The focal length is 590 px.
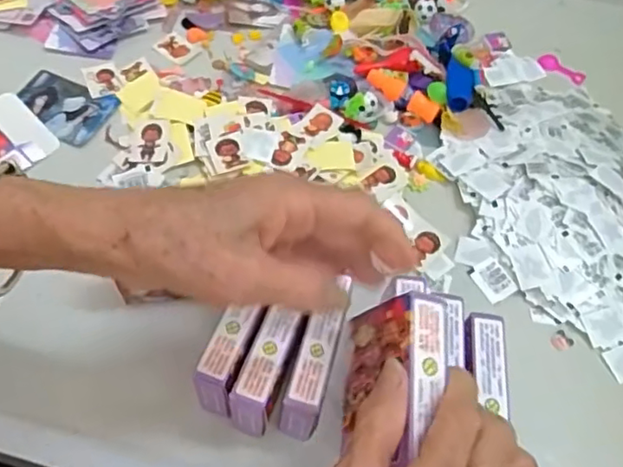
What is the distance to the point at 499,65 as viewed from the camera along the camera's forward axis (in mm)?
588

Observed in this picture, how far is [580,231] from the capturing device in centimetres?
45.7

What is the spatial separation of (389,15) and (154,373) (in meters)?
0.420

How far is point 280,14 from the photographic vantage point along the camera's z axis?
60.4cm

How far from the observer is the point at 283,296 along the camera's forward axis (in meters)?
0.255

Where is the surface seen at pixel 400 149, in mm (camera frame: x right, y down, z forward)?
(78, -73, 517)

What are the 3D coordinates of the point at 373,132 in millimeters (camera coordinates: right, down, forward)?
(54, -88, 518)

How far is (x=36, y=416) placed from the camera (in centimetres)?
37.6

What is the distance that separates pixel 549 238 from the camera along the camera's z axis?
1.493 feet

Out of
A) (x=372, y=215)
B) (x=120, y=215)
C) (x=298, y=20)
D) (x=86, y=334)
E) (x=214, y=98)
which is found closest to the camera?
(x=120, y=215)

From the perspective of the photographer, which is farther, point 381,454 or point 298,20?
point 298,20

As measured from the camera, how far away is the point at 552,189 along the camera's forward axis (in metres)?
0.471

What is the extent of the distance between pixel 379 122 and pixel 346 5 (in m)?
0.151

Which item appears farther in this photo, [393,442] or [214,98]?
[214,98]

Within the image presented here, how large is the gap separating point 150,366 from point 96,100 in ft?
0.830

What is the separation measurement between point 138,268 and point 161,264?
0.011 meters

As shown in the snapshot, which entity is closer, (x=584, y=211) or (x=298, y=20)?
(x=584, y=211)

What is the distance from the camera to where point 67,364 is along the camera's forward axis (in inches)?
15.62

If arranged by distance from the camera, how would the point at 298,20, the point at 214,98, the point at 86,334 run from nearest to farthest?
the point at 86,334 < the point at 214,98 < the point at 298,20

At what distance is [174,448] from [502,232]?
0.287 metres

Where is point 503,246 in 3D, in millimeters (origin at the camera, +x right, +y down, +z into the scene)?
(148, 10, 460)

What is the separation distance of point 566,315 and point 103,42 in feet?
1.527

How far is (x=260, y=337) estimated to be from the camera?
0.349 meters
